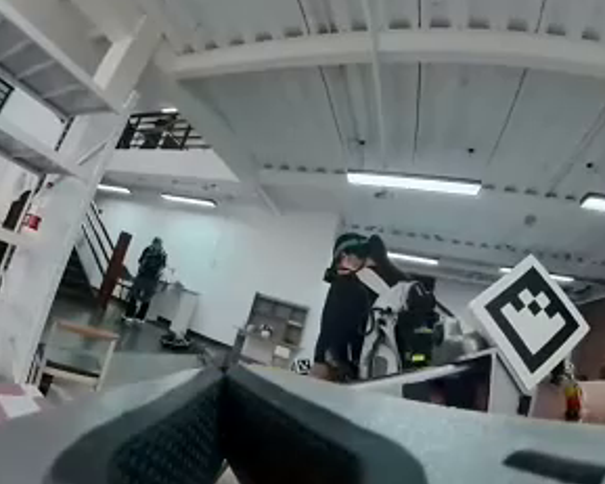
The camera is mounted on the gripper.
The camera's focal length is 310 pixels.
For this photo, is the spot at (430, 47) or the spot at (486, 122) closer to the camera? spot at (430, 47)
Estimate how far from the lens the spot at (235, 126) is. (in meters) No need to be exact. 3.4
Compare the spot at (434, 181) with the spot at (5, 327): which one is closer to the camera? spot at (5, 327)
